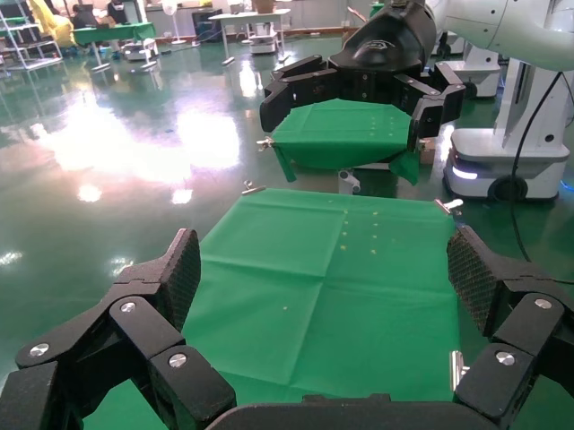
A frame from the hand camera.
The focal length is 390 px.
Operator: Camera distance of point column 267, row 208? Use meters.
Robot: 0.857 meters
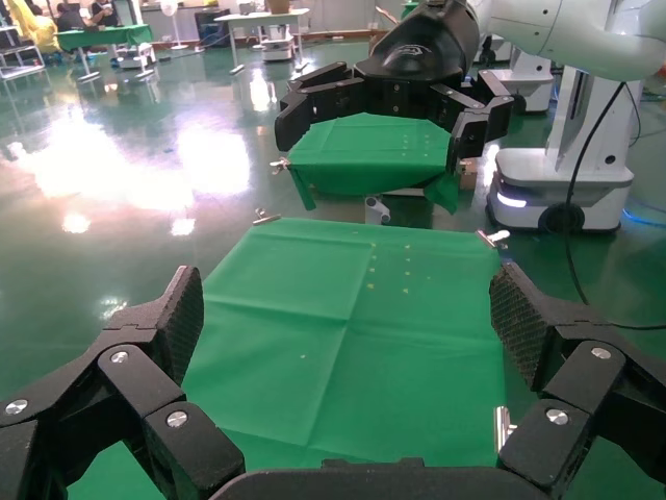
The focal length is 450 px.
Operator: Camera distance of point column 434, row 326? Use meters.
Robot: 0.678 meters
